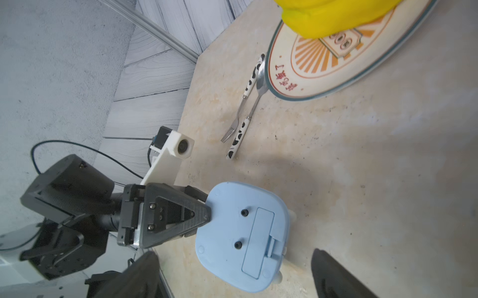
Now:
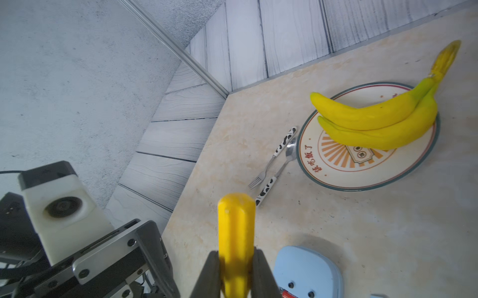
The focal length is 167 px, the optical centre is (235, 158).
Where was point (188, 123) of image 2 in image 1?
[158, 97]
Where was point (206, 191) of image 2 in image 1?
[184, 163]
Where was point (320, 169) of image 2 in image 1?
[295, 86]
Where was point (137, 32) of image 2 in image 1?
out of view
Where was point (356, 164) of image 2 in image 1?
[340, 59]
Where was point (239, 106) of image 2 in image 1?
[208, 63]
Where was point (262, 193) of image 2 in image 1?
[235, 141]
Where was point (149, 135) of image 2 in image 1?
[115, 117]
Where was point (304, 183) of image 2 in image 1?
[279, 113]
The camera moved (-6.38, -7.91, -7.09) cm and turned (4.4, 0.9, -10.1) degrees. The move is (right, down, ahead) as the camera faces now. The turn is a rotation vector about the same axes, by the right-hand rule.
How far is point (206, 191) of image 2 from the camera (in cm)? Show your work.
Match in image 1: (184, 163)
Lens distortion: small
With the camera's turn undone = (184, 163) rotated by (-4.4, -0.9, 10.1) degrees = (180, 167)
Parallax in x = 180 - 206 = -26 px
Pixels from centre = 180 - 235 = -55 px
Depth = (focal length * move right - pixels from centre * move ahead) / parallax = (167 * (-6.38) - (-55) * (-7.09)) / (-26) = (-1065.46 - 389.95) / (-26) = -1455.41 / (-26) = 56.0 cm
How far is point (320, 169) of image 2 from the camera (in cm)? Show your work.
Match in image 1: (295, 86)
Lens distortion: small, but non-square pixels can throw off triangulation
Estimated depth ~ 30.8 cm
